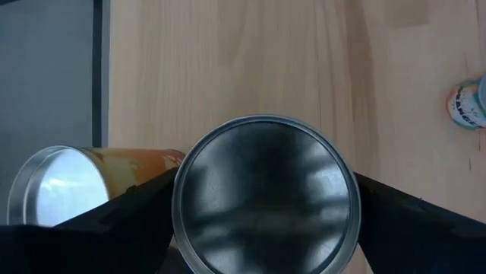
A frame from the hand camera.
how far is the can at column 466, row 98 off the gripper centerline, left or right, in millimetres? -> right: 218 mm
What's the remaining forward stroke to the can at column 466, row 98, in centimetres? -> about 15.4 cm
